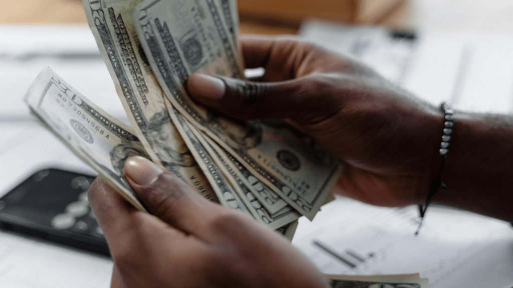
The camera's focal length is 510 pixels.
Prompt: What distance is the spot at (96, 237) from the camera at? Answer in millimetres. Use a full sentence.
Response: Along the camera's viewing axis, the spot at (96, 237) is 256 millimetres out.

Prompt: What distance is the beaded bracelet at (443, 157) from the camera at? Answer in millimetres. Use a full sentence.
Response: Along the camera's viewing axis, the beaded bracelet at (443, 157) is 283 millimetres out.

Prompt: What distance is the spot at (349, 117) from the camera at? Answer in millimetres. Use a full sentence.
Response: Along the camera's viewing axis, the spot at (349, 117) is 275 millimetres out.

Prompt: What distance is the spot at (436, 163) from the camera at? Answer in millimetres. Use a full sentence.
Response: Along the camera's viewing axis, the spot at (436, 163) is 291 millimetres out.

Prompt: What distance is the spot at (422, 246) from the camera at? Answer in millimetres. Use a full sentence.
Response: Along the camera's viewing axis, the spot at (422, 246) is 272 millimetres out.

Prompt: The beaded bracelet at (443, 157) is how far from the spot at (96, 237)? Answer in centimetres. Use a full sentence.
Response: The beaded bracelet at (443, 157) lies at a distance from the spot at (96, 237) of about 19.1 centimetres.

